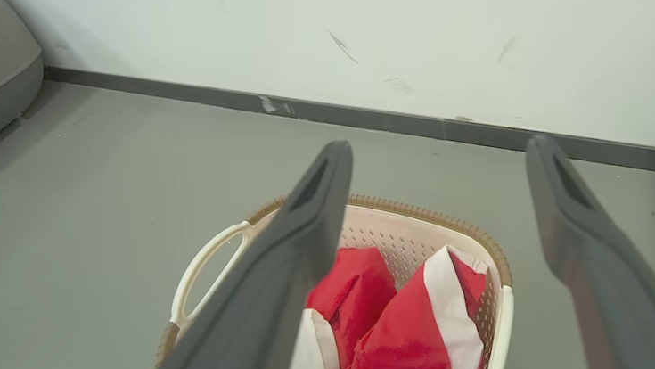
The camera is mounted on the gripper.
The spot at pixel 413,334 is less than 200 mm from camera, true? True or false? False
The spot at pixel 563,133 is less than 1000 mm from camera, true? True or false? True
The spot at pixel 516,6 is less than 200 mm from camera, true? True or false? False
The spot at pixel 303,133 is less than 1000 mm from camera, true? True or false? True
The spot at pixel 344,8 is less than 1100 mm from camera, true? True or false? True
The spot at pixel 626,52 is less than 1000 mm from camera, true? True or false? True
